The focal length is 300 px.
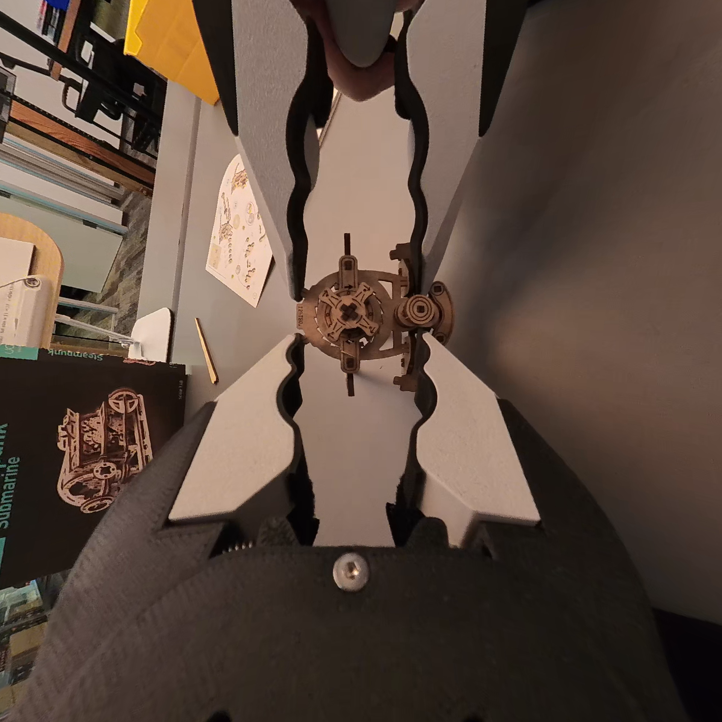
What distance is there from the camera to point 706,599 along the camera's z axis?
0.105m

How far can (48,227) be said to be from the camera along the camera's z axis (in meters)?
3.114

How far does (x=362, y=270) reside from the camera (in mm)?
141

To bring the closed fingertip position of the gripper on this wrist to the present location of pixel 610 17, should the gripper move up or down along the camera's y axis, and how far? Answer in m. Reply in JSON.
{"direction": "up", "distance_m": 0.150}

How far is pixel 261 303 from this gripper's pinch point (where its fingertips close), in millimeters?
179

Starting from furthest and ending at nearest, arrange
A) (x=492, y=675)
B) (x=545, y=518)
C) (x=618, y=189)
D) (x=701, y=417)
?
(x=618, y=189)
(x=701, y=417)
(x=545, y=518)
(x=492, y=675)

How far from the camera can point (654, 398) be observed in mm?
119

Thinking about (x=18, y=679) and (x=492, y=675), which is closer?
(x=492, y=675)

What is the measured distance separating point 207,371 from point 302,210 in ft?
0.909

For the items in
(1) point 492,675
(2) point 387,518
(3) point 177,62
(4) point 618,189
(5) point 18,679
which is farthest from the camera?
(5) point 18,679

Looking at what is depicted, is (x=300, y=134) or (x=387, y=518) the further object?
(x=387, y=518)

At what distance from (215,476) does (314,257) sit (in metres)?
0.221

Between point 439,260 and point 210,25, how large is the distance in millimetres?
109

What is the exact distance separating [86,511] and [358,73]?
407 mm

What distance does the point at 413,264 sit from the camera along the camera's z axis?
0.452 feet

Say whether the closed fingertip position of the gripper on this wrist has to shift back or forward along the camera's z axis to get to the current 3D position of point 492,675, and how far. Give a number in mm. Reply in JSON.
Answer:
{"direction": "back", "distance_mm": 113}

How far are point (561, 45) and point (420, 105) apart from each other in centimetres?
12.4

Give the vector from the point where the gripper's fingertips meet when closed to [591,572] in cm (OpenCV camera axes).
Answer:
(4.1, 5.1, -9.9)

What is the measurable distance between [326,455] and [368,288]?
136 millimetres

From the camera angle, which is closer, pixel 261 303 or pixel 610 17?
pixel 610 17

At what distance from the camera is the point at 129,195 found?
3.603 metres

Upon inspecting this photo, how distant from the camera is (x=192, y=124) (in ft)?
1.590

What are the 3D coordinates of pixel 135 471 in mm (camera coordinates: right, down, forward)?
(-241, 118, 324)

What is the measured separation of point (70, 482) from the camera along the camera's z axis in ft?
0.924

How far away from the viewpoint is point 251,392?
0.313ft

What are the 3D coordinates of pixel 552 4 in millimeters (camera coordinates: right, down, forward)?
(103, -191, 163)

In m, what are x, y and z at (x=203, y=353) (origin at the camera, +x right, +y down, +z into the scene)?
(-0.188, -0.009, 0.360)
